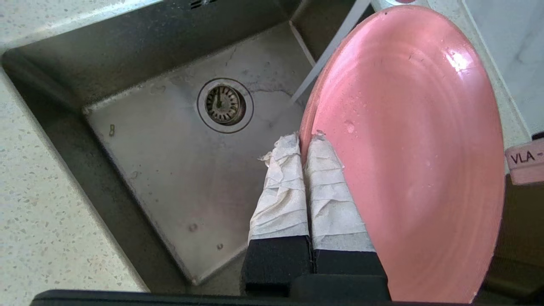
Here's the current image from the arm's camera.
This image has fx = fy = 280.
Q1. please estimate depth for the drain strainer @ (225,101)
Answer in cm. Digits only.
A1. 58.7

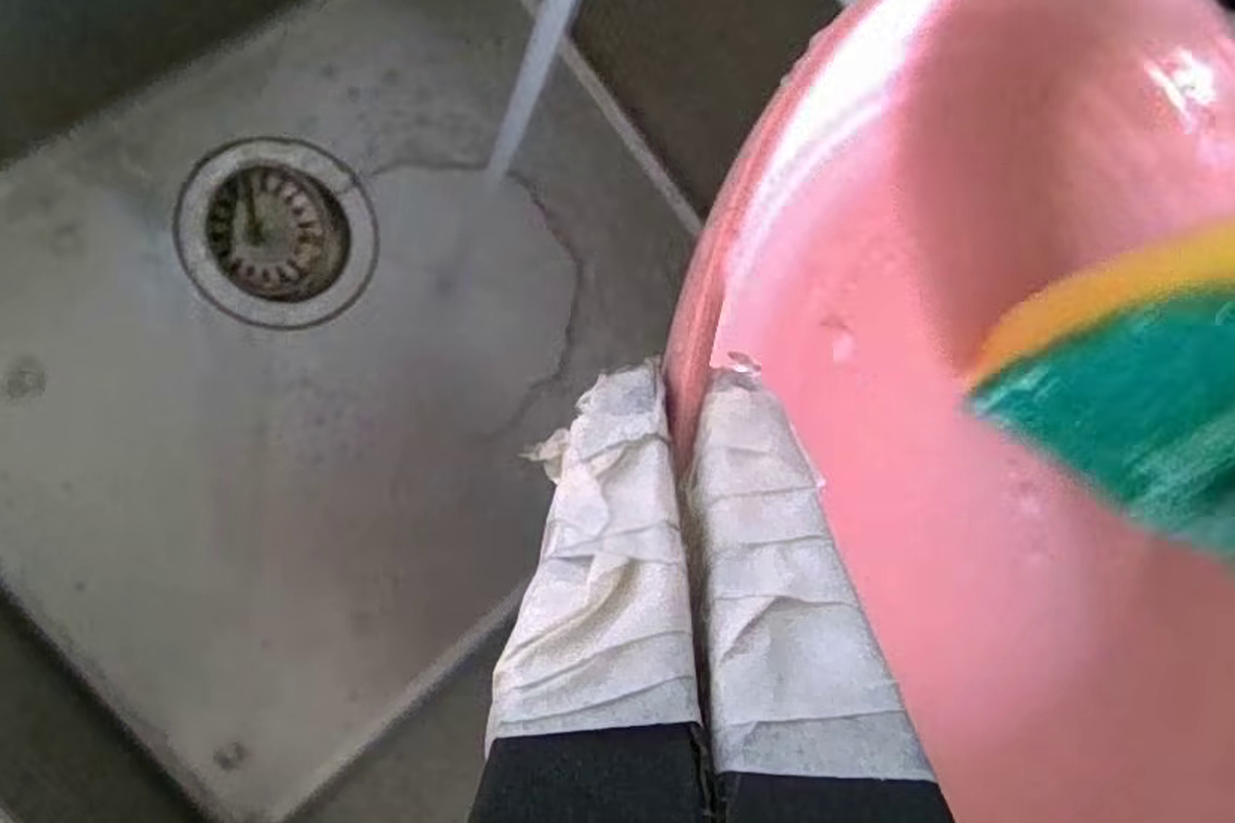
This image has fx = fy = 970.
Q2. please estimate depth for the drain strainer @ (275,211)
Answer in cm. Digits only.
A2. 59.3

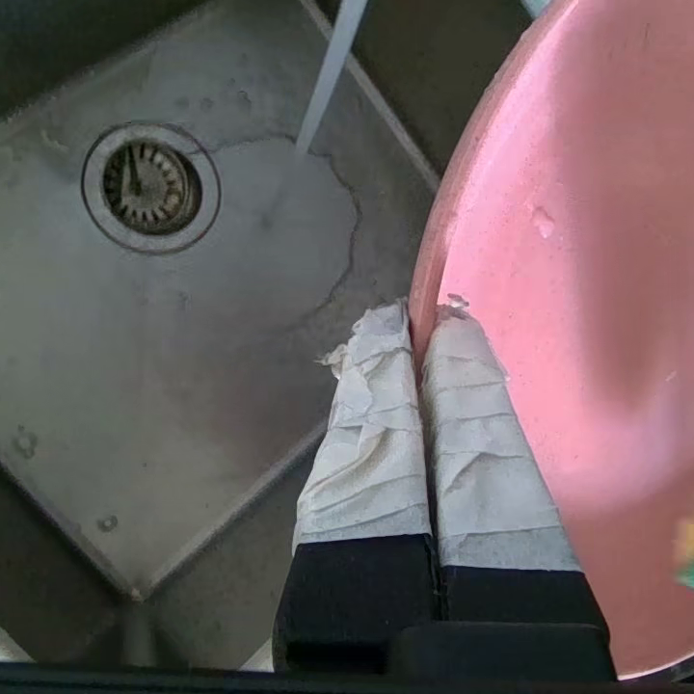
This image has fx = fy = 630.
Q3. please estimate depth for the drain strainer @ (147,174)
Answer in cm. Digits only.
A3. 56.1

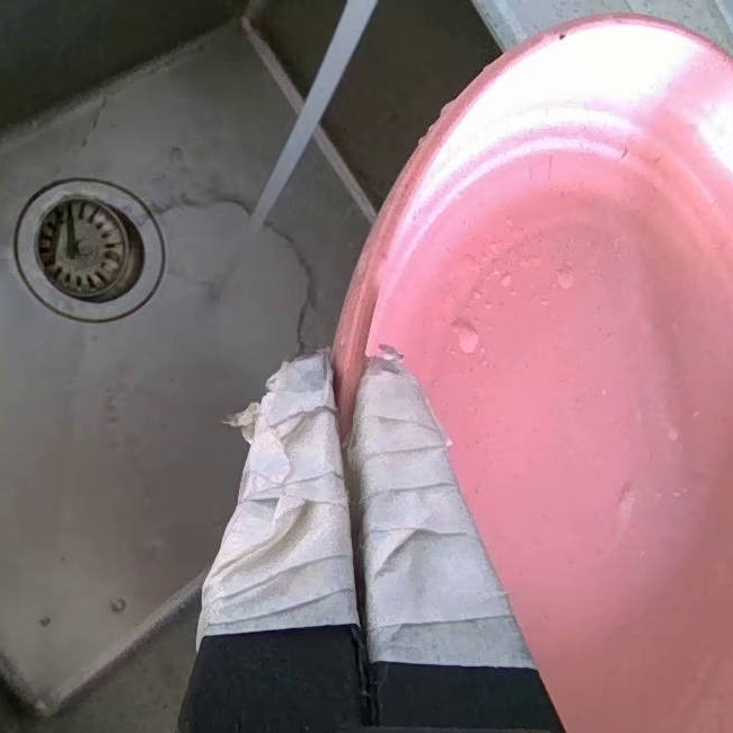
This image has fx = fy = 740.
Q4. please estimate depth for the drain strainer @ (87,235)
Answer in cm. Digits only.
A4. 59.5

